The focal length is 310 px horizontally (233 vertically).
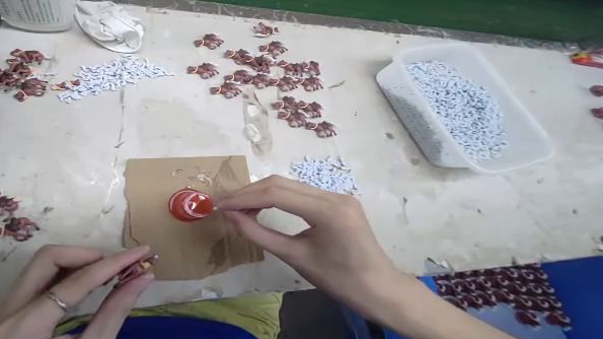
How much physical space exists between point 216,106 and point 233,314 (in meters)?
0.36

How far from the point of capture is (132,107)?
0.28m

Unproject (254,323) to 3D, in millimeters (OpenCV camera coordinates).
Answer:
(-70, 264, 477)

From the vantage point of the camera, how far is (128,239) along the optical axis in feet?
0.86

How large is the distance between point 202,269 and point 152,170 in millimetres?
123

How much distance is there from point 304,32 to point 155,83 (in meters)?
0.24

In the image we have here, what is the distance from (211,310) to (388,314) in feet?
0.93

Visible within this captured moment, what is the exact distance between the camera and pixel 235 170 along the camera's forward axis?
0.34 m

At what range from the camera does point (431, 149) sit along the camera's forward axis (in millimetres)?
477

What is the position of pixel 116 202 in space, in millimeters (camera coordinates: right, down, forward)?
(-164, 45, 263)

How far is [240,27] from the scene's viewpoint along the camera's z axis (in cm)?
37.7

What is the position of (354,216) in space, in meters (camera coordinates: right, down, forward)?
(0.028, 0.038, 0.240)

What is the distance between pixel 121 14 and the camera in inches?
10.05

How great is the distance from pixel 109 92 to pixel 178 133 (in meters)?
0.09

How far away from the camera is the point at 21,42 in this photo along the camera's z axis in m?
0.22

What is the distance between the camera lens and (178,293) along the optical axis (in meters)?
0.28

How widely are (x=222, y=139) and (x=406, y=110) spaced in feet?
0.83

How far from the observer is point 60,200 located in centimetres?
23.5
